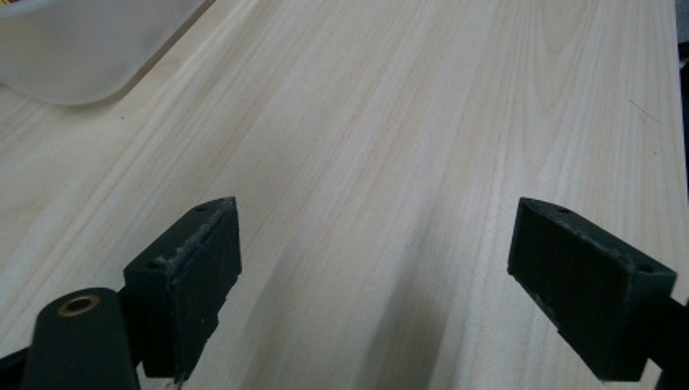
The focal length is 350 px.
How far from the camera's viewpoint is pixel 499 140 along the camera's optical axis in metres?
0.16

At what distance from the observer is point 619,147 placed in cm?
16.7

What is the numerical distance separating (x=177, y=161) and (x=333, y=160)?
0.06m

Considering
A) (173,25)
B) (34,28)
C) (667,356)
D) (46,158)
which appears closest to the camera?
(667,356)

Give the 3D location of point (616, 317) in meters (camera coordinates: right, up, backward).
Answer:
(0.050, -0.023, -0.064)

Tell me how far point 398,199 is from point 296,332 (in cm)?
6.4

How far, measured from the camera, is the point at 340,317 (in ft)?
0.40

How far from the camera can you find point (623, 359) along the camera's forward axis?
0.07 meters

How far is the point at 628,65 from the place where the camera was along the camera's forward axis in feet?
0.63

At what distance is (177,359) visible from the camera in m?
0.07

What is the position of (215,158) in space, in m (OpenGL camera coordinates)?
(-0.052, 0.015, -0.143)

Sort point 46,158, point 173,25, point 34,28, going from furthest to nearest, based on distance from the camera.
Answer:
point 173,25, point 46,158, point 34,28

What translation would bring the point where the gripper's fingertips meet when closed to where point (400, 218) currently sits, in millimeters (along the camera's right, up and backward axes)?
(12, -2, -26)

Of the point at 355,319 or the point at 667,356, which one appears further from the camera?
the point at 355,319

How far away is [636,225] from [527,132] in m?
0.06

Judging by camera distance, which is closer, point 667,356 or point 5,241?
point 667,356

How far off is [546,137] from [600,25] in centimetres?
10.0

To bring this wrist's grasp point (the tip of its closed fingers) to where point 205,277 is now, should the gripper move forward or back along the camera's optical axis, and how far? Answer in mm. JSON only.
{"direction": "back", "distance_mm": 39}

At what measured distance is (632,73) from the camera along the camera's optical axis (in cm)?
19.1

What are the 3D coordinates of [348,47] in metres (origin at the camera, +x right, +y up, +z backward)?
(0.002, 0.074, -0.177)

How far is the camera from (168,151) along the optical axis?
0.14 m

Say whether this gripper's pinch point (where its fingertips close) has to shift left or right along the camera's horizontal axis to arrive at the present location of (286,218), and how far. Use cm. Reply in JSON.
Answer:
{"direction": "left", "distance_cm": 3.2}

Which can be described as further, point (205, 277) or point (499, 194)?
point (499, 194)

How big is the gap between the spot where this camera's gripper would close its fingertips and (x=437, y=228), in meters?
0.04

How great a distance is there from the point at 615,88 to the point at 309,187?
0.561ft

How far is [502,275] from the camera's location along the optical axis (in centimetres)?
13.4

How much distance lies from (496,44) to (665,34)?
0.362 ft
